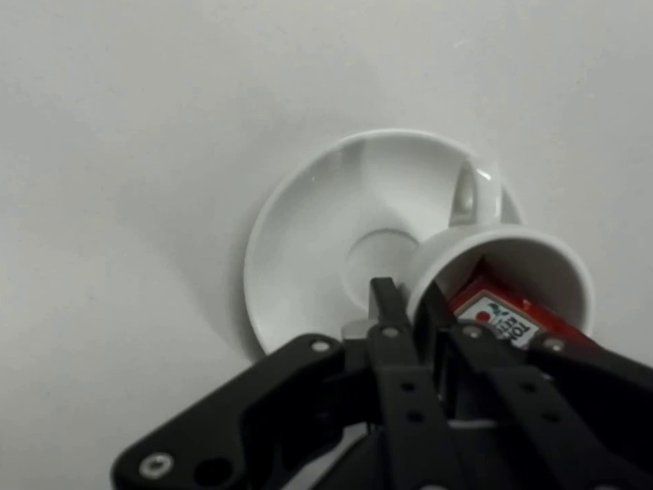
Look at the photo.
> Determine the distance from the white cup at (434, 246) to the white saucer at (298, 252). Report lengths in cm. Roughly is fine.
6 cm
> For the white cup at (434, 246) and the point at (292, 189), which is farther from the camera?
the point at (292, 189)
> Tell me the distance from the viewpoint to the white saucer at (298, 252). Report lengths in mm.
206 mm
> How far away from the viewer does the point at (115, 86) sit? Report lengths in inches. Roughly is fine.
8 in
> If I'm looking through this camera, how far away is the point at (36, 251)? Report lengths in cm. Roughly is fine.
20 cm
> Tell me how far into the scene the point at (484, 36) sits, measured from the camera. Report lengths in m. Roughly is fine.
0.21 m
